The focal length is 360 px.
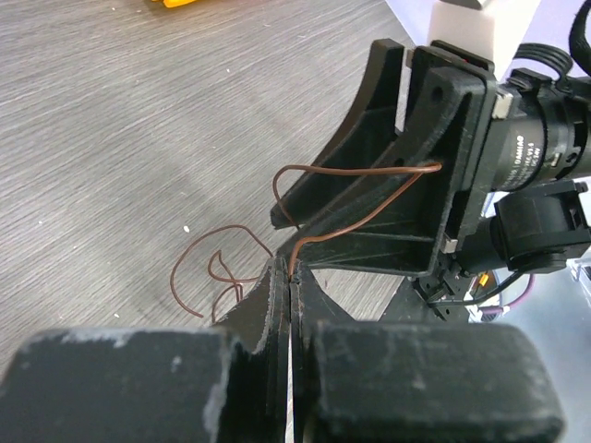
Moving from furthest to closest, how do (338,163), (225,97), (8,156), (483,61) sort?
(225,97)
(8,156)
(338,163)
(483,61)

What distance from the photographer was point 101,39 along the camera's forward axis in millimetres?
292

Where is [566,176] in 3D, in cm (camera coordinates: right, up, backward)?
(14.4, 2.5, -19.0)

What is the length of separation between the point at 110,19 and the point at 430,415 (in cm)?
37.1

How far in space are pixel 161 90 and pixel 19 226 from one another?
0.154 meters

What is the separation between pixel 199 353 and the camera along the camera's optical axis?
0.107 feet

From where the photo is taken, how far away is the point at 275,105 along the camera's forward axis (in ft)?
1.237

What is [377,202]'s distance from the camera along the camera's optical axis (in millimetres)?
170

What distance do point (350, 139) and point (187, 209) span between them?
5.95 inches

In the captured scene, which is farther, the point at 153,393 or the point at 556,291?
the point at 556,291

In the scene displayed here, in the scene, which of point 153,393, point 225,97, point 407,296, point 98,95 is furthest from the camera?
point 407,296

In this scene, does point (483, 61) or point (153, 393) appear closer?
point (153, 393)

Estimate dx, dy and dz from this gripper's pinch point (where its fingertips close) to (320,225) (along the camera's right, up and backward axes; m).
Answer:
(0.015, 0.017, -0.029)

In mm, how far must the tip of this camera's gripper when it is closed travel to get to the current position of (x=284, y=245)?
42

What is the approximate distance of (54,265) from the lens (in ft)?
0.753

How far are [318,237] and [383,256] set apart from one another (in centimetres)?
4.2

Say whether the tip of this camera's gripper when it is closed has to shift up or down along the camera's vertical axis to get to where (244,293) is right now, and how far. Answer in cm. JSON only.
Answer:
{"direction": "down", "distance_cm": 3.8}

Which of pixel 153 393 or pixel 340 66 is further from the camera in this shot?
pixel 340 66

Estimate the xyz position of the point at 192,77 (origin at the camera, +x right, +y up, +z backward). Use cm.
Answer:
(-9.5, 13.4, -33.0)

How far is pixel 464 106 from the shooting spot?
13.8cm

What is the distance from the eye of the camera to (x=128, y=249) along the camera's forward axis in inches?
10.12

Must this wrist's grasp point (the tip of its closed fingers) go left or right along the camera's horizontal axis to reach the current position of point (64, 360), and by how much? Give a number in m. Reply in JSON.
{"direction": "left", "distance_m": 0.017}

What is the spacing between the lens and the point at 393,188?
0.164 meters

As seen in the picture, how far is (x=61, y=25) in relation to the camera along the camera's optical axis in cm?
27.7

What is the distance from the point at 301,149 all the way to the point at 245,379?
34.8 cm

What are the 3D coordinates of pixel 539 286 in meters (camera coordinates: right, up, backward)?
(0.395, -0.102, -0.581)

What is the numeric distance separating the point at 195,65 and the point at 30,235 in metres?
0.203
